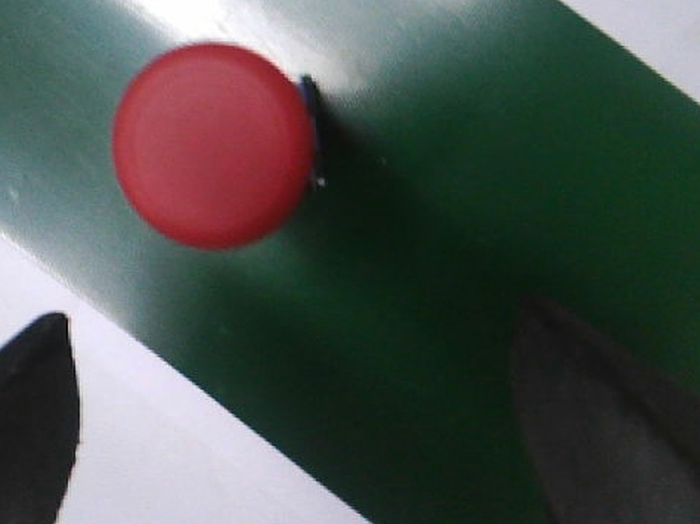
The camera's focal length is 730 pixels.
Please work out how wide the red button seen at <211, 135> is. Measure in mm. 27 millimeters
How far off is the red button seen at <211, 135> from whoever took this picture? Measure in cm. 9.6 centimeters
